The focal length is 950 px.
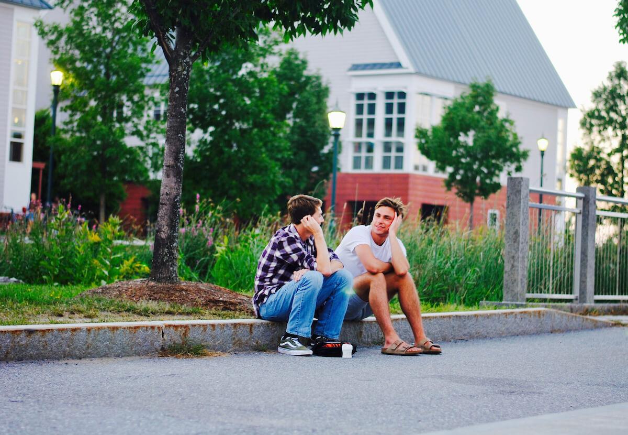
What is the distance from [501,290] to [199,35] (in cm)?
544

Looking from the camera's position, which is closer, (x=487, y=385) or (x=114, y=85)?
(x=487, y=385)

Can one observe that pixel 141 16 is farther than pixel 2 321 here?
Yes

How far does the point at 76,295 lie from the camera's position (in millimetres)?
8859

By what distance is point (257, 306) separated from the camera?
7871mm

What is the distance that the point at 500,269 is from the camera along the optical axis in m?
12.6

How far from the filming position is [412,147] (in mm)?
34812

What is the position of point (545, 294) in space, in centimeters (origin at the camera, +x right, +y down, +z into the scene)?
(296, 99, 1214)

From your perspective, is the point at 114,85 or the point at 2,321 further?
the point at 114,85

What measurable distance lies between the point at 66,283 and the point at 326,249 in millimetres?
4923

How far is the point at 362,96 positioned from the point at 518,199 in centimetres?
2484

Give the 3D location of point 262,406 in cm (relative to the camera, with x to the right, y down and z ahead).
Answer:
(-27, 100, 503)

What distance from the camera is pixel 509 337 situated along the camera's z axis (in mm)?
10203

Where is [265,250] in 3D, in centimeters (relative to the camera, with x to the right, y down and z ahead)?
(-40, 27, 774)

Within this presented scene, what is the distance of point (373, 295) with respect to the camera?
783 centimetres

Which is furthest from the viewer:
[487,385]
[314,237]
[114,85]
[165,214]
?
[114,85]

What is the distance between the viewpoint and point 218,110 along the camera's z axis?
30.1 meters

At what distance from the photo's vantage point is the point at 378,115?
35.2 metres

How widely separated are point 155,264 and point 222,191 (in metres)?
21.3

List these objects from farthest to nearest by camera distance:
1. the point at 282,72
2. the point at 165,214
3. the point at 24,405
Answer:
1. the point at 282,72
2. the point at 165,214
3. the point at 24,405

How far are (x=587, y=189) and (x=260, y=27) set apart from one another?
678 inches

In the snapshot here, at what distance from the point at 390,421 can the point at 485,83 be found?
1105 inches

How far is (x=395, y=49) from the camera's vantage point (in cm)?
3475
